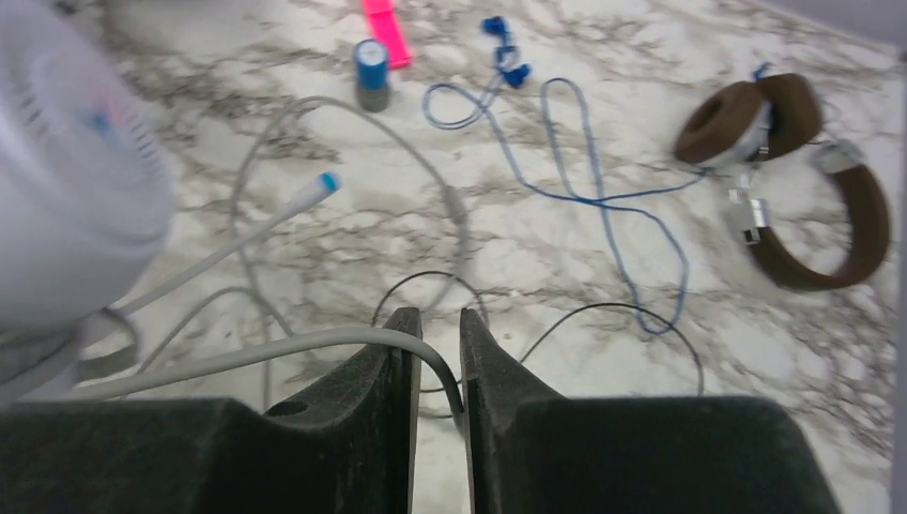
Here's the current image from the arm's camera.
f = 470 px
In this image, the depth of the brown headphones is roughly 396 millimetres.
Relative to the end effector, the brown headphones falls on the right.
